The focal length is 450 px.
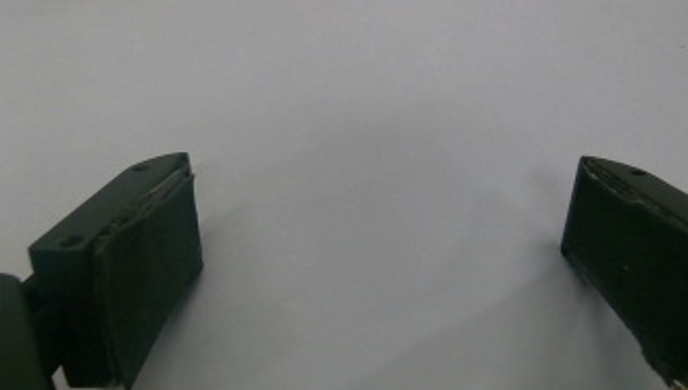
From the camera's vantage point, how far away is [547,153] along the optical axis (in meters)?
0.119

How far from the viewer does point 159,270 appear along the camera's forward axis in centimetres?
7.5

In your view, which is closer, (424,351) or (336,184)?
(424,351)

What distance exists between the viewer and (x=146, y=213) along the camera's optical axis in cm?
7.1

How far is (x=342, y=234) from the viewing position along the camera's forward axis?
106mm

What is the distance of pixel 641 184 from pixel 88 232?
8.3 centimetres

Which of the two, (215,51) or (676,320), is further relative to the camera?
(215,51)

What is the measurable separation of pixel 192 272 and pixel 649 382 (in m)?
0.095

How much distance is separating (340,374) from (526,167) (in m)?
0.070

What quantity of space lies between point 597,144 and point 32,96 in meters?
0.158

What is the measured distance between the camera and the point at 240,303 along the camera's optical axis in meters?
0.097

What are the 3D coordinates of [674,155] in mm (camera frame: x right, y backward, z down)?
(89, -120, -11)

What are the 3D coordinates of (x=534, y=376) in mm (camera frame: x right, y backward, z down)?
(38, -89, 36)

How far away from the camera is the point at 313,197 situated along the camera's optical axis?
4.38 inches

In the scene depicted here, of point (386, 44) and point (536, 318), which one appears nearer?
point (536, 318)

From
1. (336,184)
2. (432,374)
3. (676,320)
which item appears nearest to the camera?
(676,320)

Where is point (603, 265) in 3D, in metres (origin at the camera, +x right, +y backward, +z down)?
(0.046, -0.079, 0.013)

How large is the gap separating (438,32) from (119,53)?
0.330 feet

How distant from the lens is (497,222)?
4.25 inches

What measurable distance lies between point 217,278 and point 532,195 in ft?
0.256

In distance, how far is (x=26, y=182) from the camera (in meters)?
0.113

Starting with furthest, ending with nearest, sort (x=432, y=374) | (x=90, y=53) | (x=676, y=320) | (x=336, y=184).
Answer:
1. (x=90, y=53)
2. (x=336, y=184)
3. (x=432, y=374)
4. (x=676, y=320)

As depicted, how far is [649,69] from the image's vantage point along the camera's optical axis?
138mm
